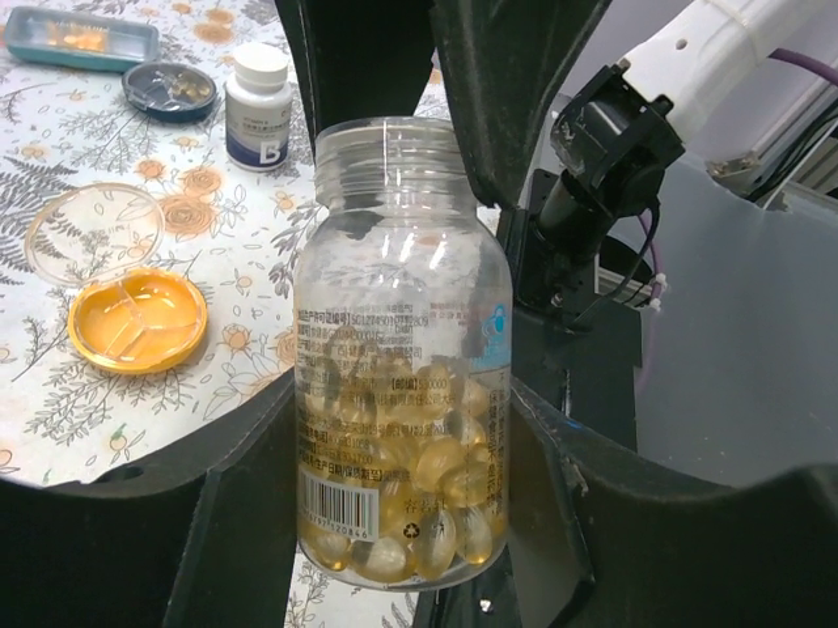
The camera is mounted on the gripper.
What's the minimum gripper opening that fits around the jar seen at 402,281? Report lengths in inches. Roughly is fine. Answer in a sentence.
To fit around the jar seen at 402,281, the fingers should spread 2in.

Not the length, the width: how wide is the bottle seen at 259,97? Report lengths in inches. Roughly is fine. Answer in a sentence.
To fit around the bottle seen at 259,97, the fingers should spread 2in.

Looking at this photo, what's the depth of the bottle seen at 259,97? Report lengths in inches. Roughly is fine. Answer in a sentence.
Measured from the camera, the bottle seen at 259,97 is 15in away.

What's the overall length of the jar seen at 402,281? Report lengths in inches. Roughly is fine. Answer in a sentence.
The object referred to as the jar seen at 402,281 is roughly 4in long.

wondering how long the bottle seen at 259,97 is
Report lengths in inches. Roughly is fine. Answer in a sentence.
Tip to tip, the bottle seen at 259,97 measures about 4in.

